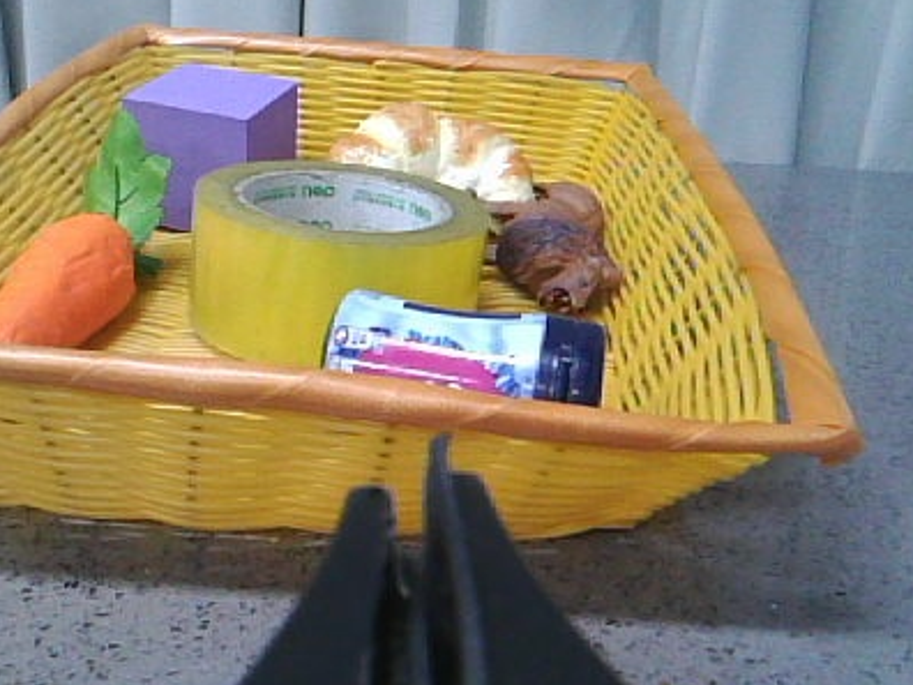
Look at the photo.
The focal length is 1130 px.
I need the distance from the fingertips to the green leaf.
36.9 centimetres from the fingertips.
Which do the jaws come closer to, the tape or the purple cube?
Should be the tape.
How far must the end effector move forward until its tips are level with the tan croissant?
The tan croissant: 40.2 centimetres.
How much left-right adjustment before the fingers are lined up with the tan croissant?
That's 1.0 centimetres right.
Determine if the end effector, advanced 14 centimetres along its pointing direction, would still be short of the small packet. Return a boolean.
true
